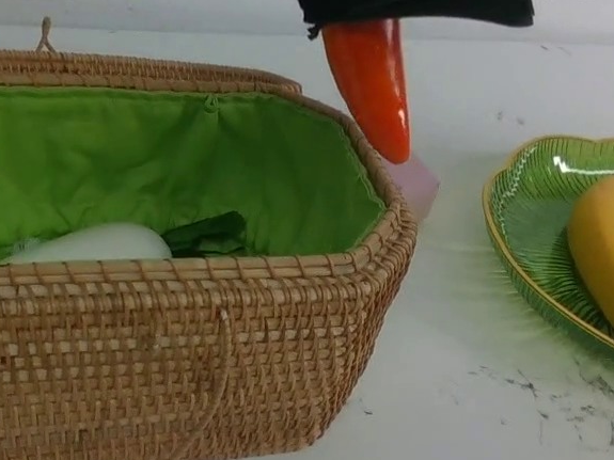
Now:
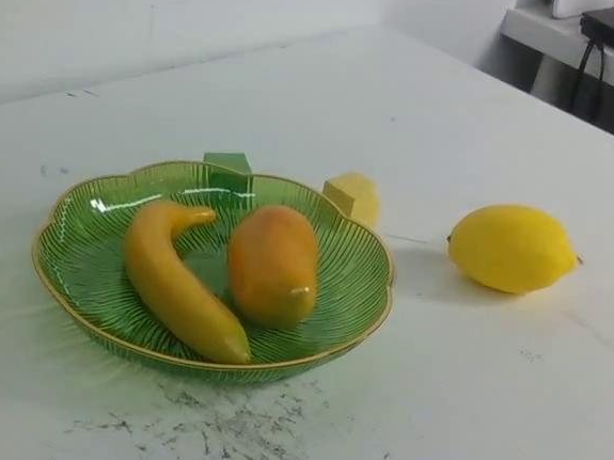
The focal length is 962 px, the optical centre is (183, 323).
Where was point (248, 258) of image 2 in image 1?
out of view
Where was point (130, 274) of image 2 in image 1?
[571, 242]
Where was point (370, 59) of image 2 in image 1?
out of view
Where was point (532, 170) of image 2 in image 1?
out of view
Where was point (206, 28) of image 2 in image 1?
out of view
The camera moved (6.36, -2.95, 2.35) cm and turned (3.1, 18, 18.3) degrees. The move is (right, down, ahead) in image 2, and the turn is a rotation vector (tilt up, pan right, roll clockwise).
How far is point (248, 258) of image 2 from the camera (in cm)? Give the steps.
In image 1: out of view, so can't triangulate
Depth by eye ≈ 63.7 cm
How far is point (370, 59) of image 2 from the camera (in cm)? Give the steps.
In image 1: out of view, so can't triangulate
Depth by eye ≈ 110.5 cm
